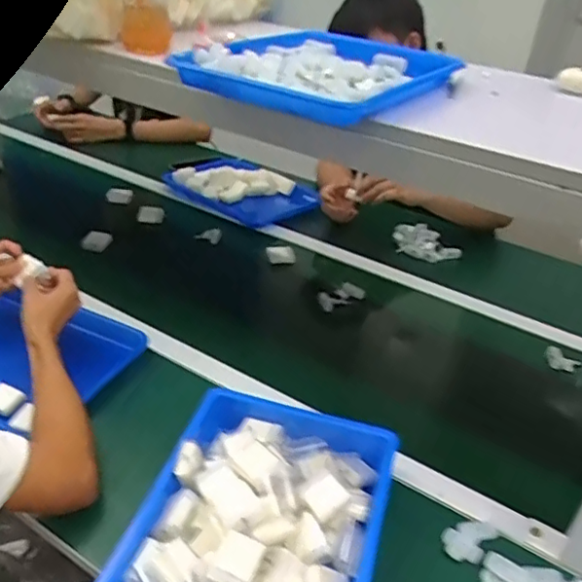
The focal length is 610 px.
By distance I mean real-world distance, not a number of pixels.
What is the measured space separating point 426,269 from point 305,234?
0.733 ft

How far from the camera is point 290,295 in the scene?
133.4 cm

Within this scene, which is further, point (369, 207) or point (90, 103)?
point (90, 103)

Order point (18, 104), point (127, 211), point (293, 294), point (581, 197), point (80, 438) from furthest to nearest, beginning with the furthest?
point (18, 104)
point (293, 294)
point (127, 211)
point (80, 438)
point (581, 197)

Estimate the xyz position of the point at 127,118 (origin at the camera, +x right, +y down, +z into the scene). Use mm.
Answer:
(-398, -419, 1472)

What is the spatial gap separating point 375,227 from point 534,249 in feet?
0.88

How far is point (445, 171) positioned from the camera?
0.57m

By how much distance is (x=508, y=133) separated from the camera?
74.4 cm

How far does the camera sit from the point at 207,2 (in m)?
0.90

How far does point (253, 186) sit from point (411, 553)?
32.56 inches

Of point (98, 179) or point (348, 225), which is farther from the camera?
point (98, 179)

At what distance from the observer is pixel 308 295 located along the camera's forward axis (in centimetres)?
132.4

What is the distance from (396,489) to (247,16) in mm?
771

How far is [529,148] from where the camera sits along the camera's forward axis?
0.75 meters

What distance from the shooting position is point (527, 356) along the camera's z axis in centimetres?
93.9

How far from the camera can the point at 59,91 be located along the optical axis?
1.49m

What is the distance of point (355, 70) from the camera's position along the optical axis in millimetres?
657

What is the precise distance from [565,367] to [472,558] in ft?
1.13

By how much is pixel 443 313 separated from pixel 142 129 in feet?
2.88

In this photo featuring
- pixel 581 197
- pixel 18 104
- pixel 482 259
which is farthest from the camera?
pixel 18 104

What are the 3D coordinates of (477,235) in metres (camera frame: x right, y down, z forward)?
(0.318, -0.095, 1.035)

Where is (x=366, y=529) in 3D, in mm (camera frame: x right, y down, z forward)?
(76, 241, 613)

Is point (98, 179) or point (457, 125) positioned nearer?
point (457, 125)
